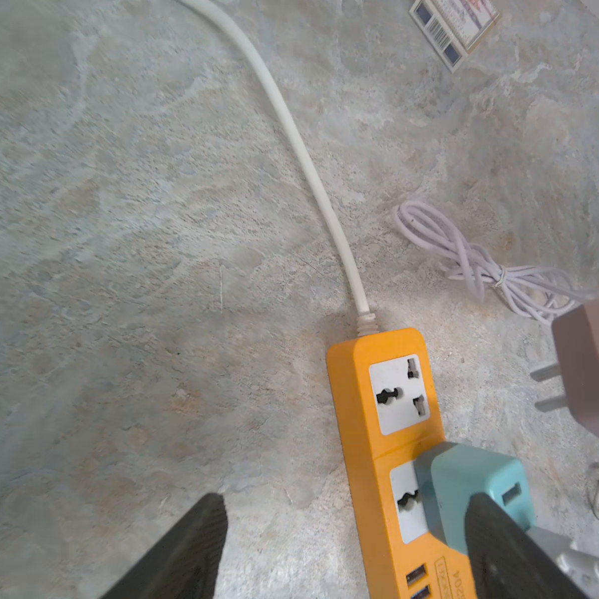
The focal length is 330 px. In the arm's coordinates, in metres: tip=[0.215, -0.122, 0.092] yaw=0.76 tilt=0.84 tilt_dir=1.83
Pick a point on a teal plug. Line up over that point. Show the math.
Teal plug: at (459, 470)
Going straight down, the gripper lands at: (270, 462)
Error right in the picture ≈ 0.067 m
Error up in the picture ≈ -0.001 m
Picture right, in the arm's axes = (cos(yaw), sin(yaw)) = (cos(0.76), sin(0.76)) = (0.725, 0.689)
Picture up, in the arm's axes = (-sin(yaw), cos(yaw)) = (-0.689, 0.725)
Move = error right × picture right + error up × picture up = 0.067 × (0.725, 0.689) + (-0.001) × (-0.689, 0.725) = (0.049, 0.045) m
Goal = tip + move = (0.215, -0.122) + (0.049, 0.045) = (0.264, -0.077) m
Distance to move = √(0.049² + 0.045²) = 0.067 m
Lined up already (within 0.02 m)? 0.067 ≥ 0.02, so no
